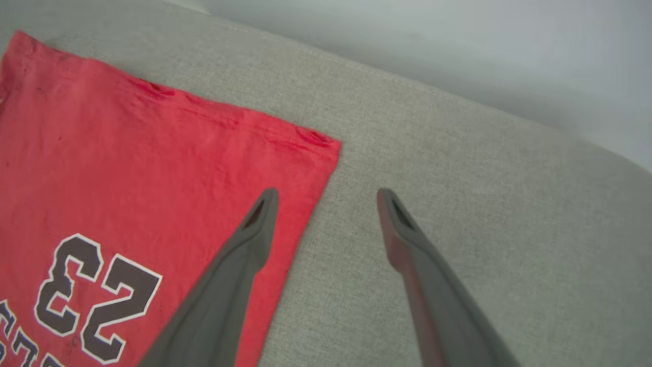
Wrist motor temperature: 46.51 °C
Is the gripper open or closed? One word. Open
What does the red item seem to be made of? It seems to be made of fabric.
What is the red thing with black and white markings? A sports jersey or shirt
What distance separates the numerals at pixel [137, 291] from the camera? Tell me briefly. It's about 7.4 inches away.
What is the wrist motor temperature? 46.51 °C
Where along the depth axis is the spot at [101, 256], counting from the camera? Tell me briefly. It's roughly 7.5 inches from the lens.
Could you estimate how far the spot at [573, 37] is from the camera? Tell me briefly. The depth is 9.5 inches.
